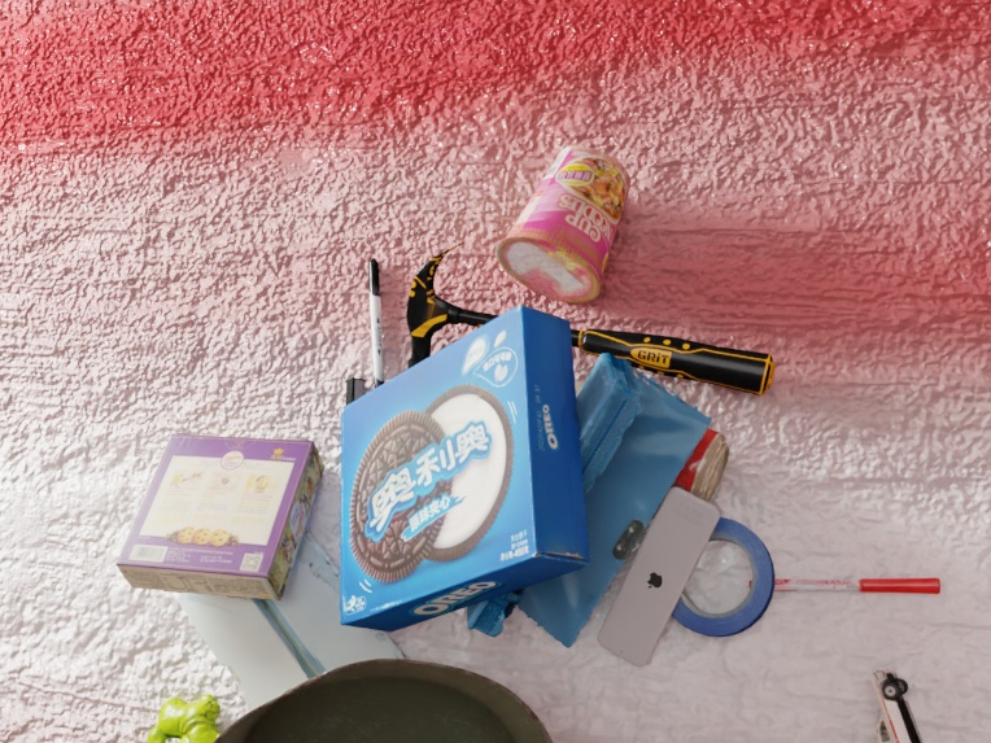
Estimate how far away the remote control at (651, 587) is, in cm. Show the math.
Edges: (695, 495), (617, 656)
Actual size across the line of sight ≈ 14.2 cm
Apparent size = √((695 − 617)² + (656 − 495)²) = 179 px
Focal length ≈ 1190 px
Distance from the camera = focal length × actual size / apparent size = 1190 × 14.2 / 179 = 94.4 cm
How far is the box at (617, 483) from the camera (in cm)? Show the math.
Edges: (641, 372), (491, 635)
Actual size across the line of sight ≈ 23.7 cm
Apparent size = √((641 − 491)² + (635 − 372)²) = 303 px
Distance from the camera = focal length × actual size / apparent size = 1190 × 23.7 / 303 = 93.1 cm
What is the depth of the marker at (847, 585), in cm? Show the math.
Edges: (773, 585), (941, 585)
Actual size across the line of sight ≈ 13.2 cm
Apparent size = 941 − 773 = 168 px
Distance from the camera = focal length × actual size / apparent size = 1190 × 13.2 / 168 = 93.5 cm
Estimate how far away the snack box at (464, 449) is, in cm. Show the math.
Edges: (562, 320), (345, 623)
Actual size across the line of sight ≈ 29.0 cm
Apparent size = √((562 − 345)² + (623 − 320)²) = 373 px
Distance from the camera = focal length × actual size / apparent size = 1190 × 29.0 / 373 = 92.5 cm
